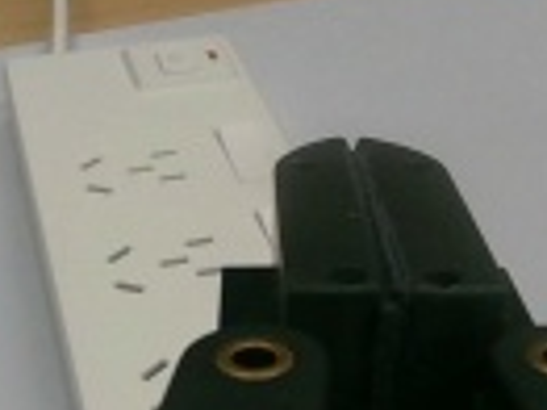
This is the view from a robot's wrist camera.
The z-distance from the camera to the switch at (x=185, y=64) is 34.5 centimeters.
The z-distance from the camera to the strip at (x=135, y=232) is 27.0 centimeters.
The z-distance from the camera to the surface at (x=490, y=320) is 8.4 centimeters.
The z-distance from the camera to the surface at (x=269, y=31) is 42.2 centimeters.
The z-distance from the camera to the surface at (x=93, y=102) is 32.2 centimeters.
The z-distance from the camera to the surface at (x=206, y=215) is 27.9 centimeters.
